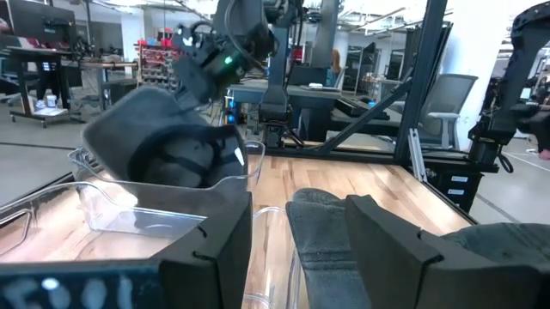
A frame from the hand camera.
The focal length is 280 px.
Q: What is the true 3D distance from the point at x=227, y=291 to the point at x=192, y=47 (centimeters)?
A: 36.6 cm
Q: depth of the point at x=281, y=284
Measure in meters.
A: 0.311 m
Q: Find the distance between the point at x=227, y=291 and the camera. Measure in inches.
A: 2.7 in
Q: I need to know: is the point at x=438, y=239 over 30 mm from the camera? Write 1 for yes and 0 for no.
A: 1
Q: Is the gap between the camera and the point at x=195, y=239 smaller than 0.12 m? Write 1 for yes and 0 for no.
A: 1
